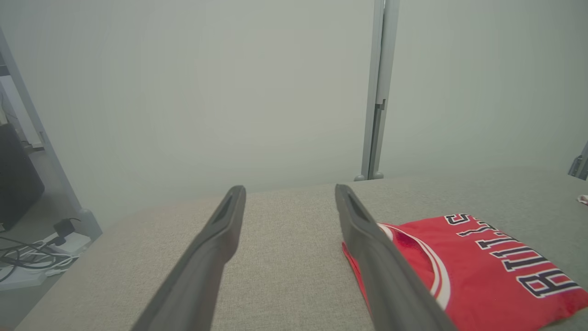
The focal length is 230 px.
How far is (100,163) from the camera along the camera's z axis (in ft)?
2.145

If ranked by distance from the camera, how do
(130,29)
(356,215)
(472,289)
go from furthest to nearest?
(130,29) → (472,289) → (356,215)

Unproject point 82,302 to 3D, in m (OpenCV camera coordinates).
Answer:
(-0.259, 0.157, 0.257)

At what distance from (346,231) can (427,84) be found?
2.753 ft

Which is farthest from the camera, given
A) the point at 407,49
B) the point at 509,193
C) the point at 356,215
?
the point at 407,49

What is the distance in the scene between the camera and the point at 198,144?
68.7 centimetres

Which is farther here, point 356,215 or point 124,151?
point 124,151

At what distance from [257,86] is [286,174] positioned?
0.294 metres

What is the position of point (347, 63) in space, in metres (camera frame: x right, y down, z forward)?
(0.157, -0.335, 0.674)

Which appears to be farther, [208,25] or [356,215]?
[208,25]

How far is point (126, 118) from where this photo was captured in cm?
62.2

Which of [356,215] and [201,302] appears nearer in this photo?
[201,302]

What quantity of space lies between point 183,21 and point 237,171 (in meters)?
0.434

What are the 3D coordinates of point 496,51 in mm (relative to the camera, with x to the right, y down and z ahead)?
(682, -413, 724)

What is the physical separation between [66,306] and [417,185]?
0.602 m

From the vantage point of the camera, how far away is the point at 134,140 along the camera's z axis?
0.649m

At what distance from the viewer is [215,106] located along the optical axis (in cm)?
65.5

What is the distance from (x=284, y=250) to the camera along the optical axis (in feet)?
1.054

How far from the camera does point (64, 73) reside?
1.804 feet

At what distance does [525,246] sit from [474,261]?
0.079 metres

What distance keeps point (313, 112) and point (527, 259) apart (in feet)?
1.941

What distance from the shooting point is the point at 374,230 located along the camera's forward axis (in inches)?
3.09

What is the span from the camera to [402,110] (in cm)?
76.3
